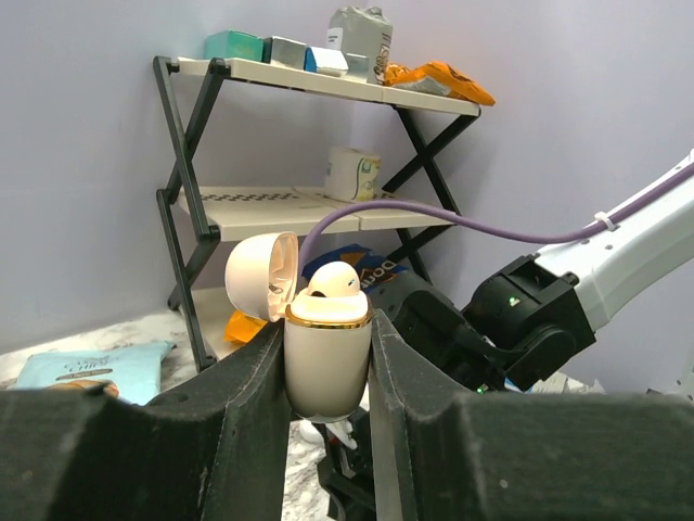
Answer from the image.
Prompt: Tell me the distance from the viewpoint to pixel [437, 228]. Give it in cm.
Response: 88.7 cm

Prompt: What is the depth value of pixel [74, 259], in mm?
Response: 656 mm

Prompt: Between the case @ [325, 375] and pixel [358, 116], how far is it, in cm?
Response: 97.6 cm

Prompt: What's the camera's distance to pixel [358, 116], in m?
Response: 0.992 m

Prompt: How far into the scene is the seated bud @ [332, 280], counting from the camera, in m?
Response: 0.130 m

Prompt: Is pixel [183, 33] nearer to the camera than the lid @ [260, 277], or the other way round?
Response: the lid @ [260, 277]

